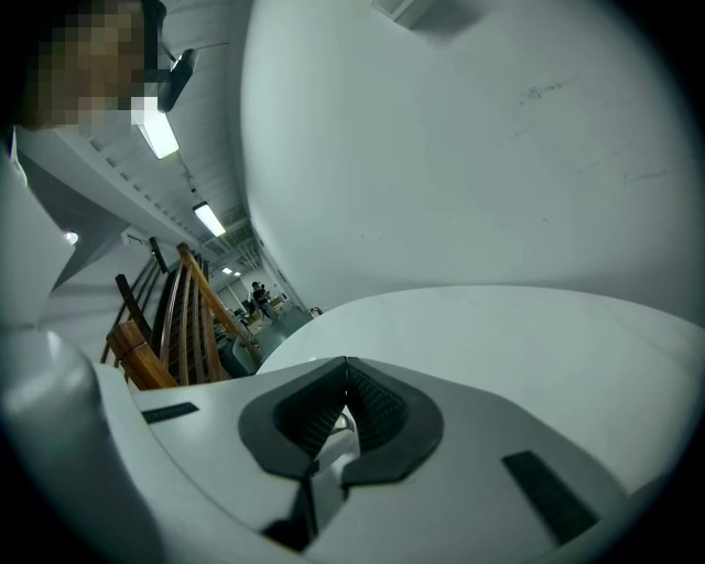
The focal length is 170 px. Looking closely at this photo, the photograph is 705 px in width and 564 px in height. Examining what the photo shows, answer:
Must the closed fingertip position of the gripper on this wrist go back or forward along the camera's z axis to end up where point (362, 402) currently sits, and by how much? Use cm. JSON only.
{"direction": "back", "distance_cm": 2.1}

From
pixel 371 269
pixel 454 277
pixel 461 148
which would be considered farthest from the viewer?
pixel 371 269

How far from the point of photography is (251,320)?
153.85 inches

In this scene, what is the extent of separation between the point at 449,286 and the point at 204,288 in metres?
3.186

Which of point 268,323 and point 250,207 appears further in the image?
point 268,323

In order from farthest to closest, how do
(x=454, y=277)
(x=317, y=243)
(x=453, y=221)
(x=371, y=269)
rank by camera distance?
(x=317, y=243)
(x=371, y=269)
(x=454, y=277)
(x=453, y=221)

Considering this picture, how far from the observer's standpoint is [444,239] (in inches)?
14.08

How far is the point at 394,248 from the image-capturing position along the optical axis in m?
0.504

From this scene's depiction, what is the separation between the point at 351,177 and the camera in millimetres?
466

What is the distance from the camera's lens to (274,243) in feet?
6.703

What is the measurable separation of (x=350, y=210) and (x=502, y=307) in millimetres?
520

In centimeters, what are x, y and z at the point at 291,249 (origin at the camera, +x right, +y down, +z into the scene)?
(-55.8, -27.7, 151.4)

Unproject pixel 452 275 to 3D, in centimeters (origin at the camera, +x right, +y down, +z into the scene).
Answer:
(26.2, -0.7, 39.1)

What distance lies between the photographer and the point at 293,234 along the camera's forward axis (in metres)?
1.223

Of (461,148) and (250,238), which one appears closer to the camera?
(461,148)

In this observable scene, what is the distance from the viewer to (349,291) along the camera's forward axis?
986 millimetres

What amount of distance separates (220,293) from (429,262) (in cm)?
492.7

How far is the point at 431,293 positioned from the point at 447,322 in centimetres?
13.3

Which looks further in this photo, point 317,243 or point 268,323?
point 268,323

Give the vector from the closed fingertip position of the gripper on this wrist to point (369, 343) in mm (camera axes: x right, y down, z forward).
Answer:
(54, 106, 290)

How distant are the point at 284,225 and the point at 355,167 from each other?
1010 millimetres

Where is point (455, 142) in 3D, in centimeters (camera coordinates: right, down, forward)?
(18.9, -24.5, 22.1)

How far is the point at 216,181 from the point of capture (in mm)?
1723

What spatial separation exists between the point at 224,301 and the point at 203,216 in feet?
9.247

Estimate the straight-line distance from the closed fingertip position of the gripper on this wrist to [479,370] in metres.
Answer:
0.227

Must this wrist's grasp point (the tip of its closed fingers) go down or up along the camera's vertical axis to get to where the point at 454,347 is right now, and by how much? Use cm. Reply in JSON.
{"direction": "down", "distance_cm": 6.7}

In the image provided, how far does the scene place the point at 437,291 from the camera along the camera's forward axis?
42.6 centimetres
